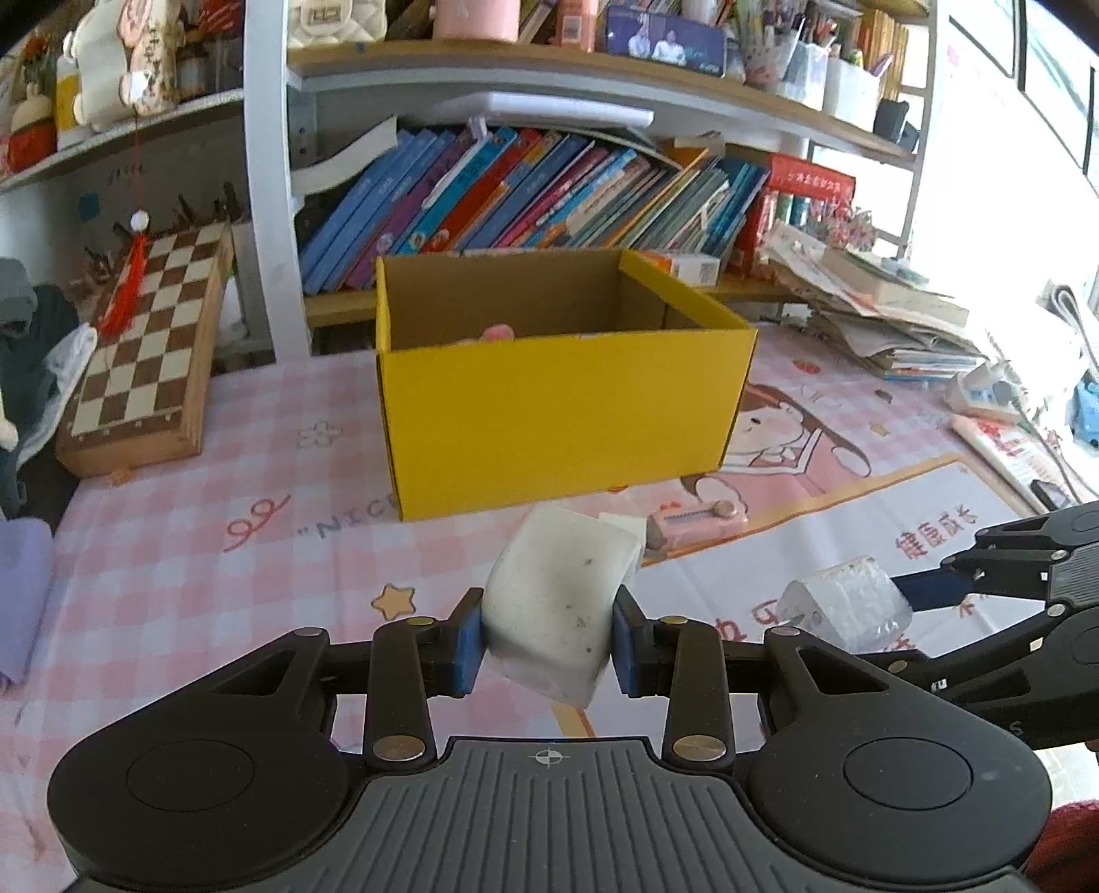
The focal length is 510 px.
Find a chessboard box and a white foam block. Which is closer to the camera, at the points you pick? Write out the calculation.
Chessboard box: at (148, 358), depth ≈ 34.0 cm
White foam block: at (557, 605), depth ≈ 13.4 cm
Comparison: 13.4 < 34.0
Answer: white foam block
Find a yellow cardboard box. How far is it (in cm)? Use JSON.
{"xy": [557, 420], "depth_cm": 30.6}
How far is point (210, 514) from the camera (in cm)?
30.9
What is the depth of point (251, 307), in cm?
51.1
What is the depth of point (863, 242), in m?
0.69
